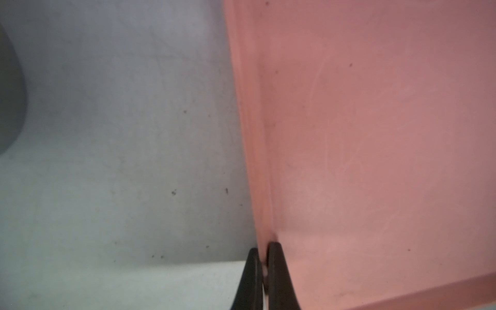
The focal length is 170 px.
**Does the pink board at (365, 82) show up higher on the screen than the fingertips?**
Yes

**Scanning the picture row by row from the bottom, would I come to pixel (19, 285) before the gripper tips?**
Yes

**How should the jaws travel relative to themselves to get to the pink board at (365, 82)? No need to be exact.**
Right by 48 mm; up by 80 mm; forward by 16 mm

